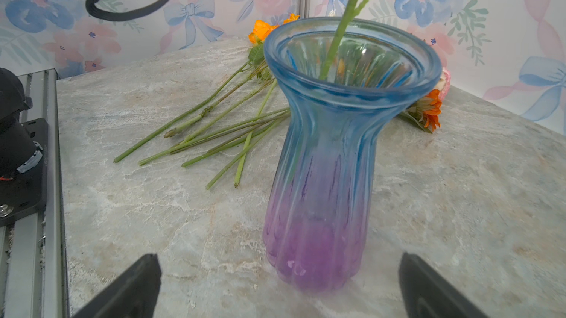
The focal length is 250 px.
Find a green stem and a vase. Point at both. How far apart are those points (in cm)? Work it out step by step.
Green stem: at (127, 153), depth ≈ 38.9 cm
Vase: at (385, 71), depth ≈ 16.6 cm
Gap in the image plane ≈ 31.2 cm
Depth gap = 38.9 − 16.6 = 22.3 cm
Total distance = √(gap in the image plane² + depth gap²) = √(31.2² + 22.3²) = 38.4 cm
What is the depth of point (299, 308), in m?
0.243
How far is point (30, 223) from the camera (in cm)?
30.5
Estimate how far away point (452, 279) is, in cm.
26.3
